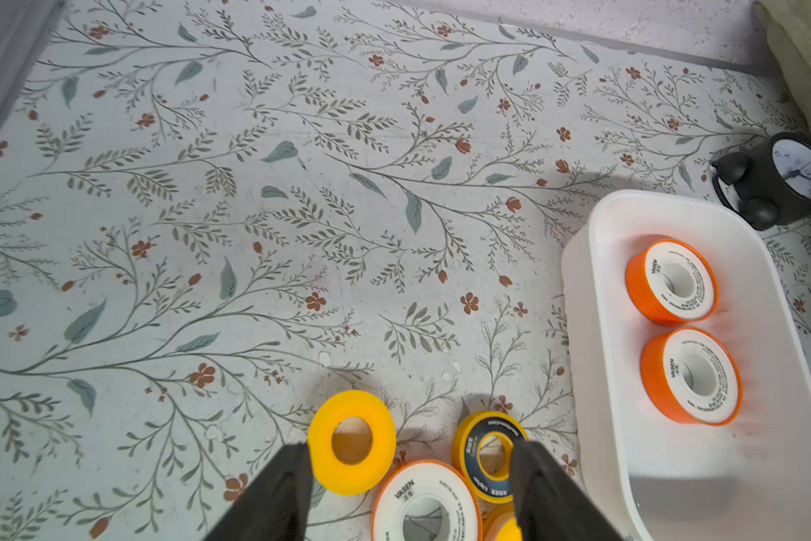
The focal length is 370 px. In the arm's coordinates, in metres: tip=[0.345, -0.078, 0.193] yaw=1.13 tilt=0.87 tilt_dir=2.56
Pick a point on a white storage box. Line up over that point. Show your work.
White storage box: at (731, 498)
Where the gripper would land: (379, 433)
Error right in the picture: about 0.272 m
Error up in the picture: about -0.044 m
Picture right, in the arm's axes = (cos(yaw), sin(yaw)) = (cos(1.13), sin(1.13)) = (0.427, 0.904)
Picture up, in the arm's axes = (-sin(yaw), cos(yaw)) = (-0.904, 0.427)
Move = error right * picture right + error up * picture up = 0.272 * (0.427, 0.904) + (-0.044) * (-0.904, 0.427) = (0.156, 0.227) m
Target = tip + move = (0.345, -0.078) + (0.156, 0.227) = (0.501, 0.149) m
Length of the move = sqrt(0.156^2 + 0.227^2) = 0.275 m
Lined up already (within 0.02 m)? 0.275 >= 0.02, so no
